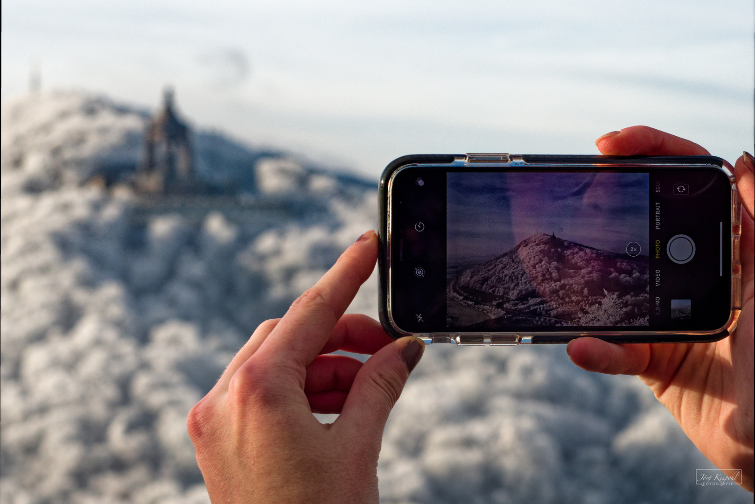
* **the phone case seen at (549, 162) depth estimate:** 24.3 cm.
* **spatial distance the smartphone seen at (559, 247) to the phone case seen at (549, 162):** 3.5 cm.
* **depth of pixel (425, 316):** 23.9 cm.
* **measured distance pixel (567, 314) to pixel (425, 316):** 5.9 cm.
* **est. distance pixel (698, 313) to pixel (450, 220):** 10.9 cm.
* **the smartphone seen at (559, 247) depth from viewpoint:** 24.2 cm.
